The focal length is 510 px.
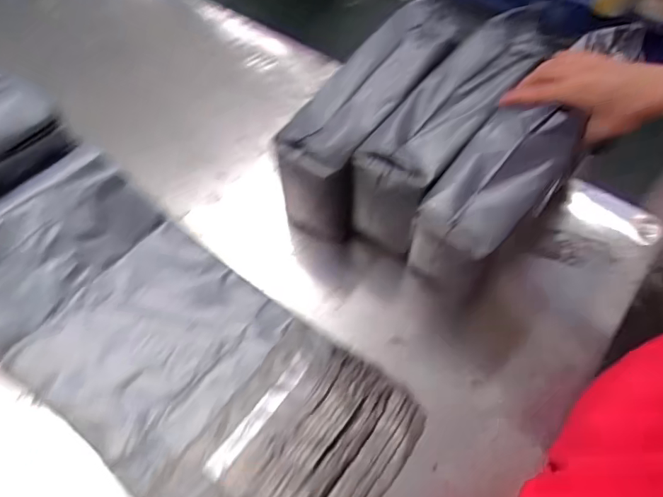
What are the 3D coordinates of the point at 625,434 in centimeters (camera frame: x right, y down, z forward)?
(14.5, 9.2, 26.0)

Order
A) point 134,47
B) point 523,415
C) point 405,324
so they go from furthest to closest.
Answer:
point 134,47 → point 405,324 → point 523,415

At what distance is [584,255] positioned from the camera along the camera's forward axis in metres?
0.646

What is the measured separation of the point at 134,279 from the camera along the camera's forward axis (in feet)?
1.901

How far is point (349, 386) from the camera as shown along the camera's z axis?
50.7 centimetres

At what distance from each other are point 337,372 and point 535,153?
0.991 feet

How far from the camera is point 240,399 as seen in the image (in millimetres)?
510

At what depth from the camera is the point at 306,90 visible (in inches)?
32.42

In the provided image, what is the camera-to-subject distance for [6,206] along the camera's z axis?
587 millimetres

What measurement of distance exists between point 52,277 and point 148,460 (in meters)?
0.238

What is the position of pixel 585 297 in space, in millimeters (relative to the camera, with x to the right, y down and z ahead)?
(310, 60, 640)

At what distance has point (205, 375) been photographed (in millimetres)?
526

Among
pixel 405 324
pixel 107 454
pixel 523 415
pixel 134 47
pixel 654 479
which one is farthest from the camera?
pixel 134 47

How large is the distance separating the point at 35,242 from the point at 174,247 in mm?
154

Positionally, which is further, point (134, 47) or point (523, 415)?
point (134, 47)

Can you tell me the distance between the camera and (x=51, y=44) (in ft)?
3.272

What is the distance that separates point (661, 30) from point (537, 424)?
8.082ft

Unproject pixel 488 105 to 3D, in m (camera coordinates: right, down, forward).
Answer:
(0.182, -0.166, 0.601)

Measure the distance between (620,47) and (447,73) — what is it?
0.186 meters

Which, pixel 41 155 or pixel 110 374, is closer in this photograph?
pixel 110 374

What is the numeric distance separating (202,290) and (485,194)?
321 millimetres

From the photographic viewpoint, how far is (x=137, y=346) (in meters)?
0.540

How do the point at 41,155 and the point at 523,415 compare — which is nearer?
the point at 523,415
